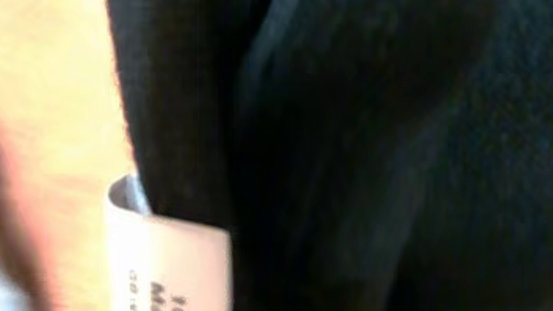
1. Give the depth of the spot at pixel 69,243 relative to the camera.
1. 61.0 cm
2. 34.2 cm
2.
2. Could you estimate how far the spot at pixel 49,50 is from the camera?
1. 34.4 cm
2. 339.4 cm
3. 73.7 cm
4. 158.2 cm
1.
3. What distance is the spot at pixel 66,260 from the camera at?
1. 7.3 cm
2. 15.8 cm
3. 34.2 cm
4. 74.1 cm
3.
